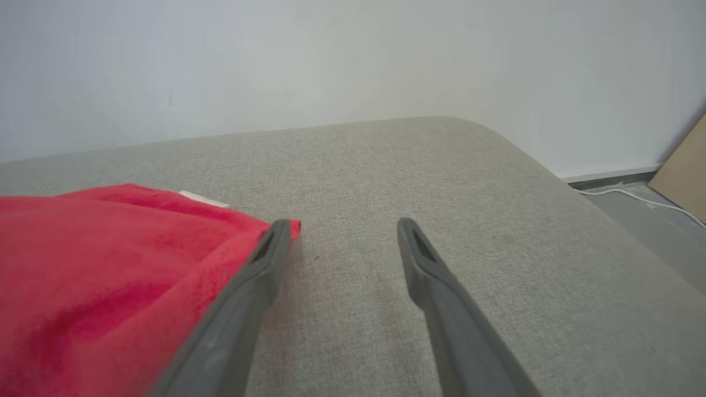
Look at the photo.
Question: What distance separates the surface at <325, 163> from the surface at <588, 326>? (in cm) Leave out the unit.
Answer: 21.6

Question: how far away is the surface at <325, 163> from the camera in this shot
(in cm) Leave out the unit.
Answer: 25.2

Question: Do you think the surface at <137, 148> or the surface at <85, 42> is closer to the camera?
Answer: surface at <137, 148>

